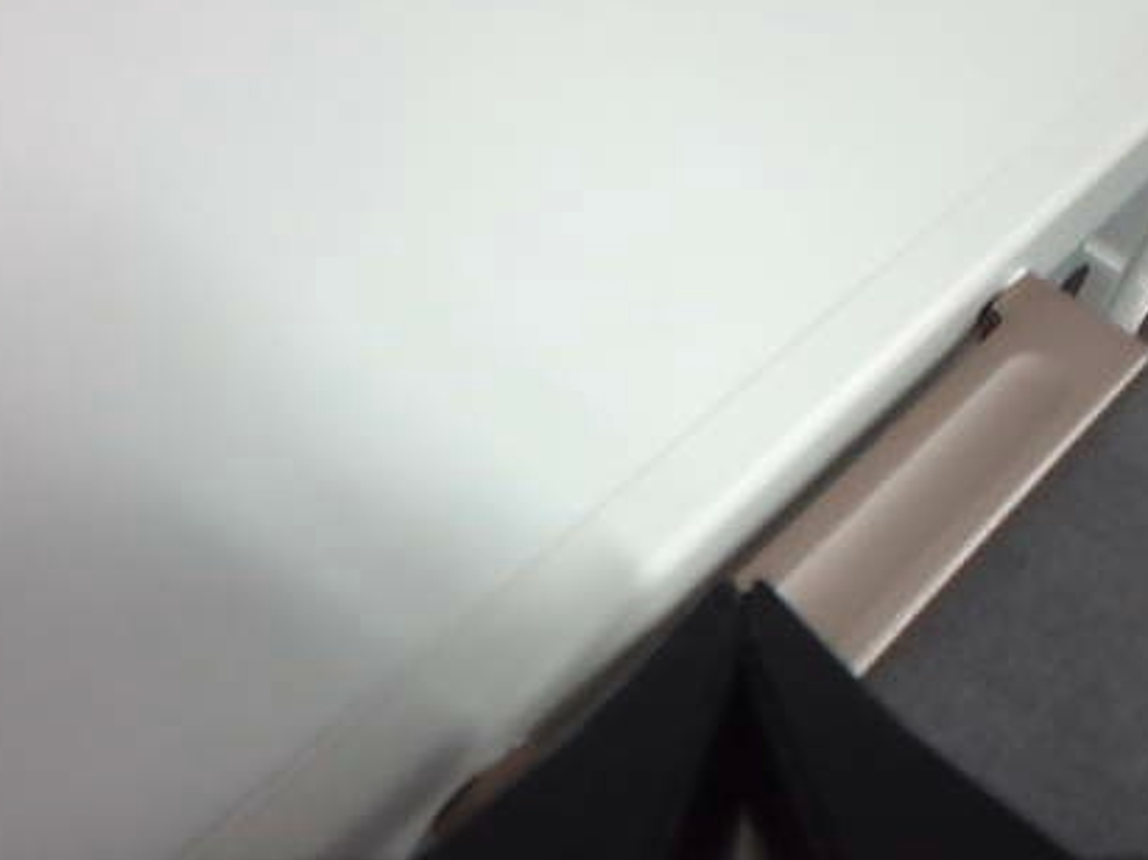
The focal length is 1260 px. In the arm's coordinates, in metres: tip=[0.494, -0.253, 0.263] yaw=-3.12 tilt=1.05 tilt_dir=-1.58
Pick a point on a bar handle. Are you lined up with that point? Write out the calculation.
Bar handle: at (942, 484)
Spot straight below the gripper: (732, 812)
Error right in the picture ≈ 0.033 m
Error up in the picture ≈ 0.056 m
Picture right, in the arm's axes = (cos(yaw), sin(yaw)) = (cos(-3.12), sin(-3.12)) = (-1.000, -0.022)
Picture up, in the arm's axes = (-sin(yaw), cos(yaw)) = (0.022, -1.000)
Move = error right × picture right + error up × picture up = 0.033 × (-1.000, -0.022) + 0.056 × (0.022, -1.000) = (-0.032, -0.057) m
New position = tip + move = (0.494, -0.253) + (-0.032, -0.057) = (0.462, -0.310) m
Length of the move = √((-0.032)² + (-0.057)²) = 0.065 m
Lined up (within 0.02 m)? 0.065 ≥ 0.02, so no
